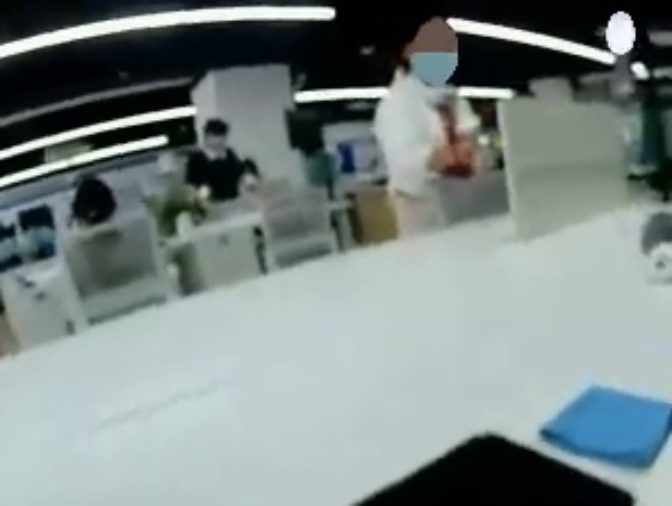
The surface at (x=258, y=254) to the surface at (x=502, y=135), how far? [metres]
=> Approx. 2.309m
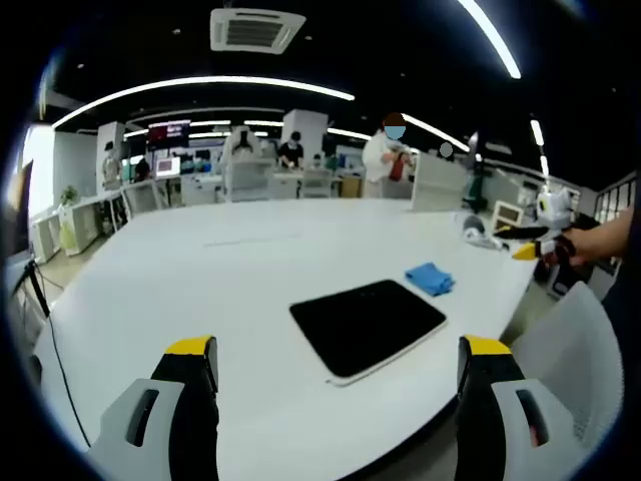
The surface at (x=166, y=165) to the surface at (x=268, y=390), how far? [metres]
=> Approx. 3.114m
